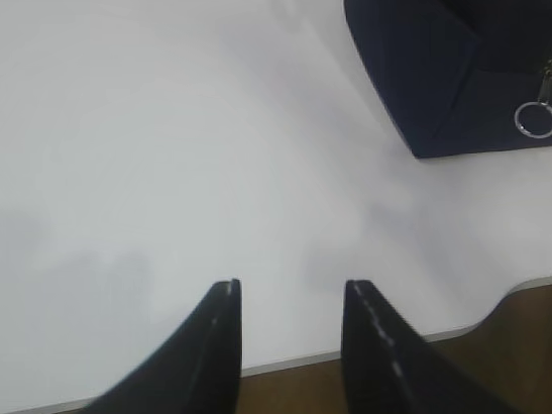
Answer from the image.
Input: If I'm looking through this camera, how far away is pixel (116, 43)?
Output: Approx. 41.0 cm
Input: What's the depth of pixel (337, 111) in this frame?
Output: Approx. 36.7 cm
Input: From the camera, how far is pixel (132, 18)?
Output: Approx. 43.1 cm
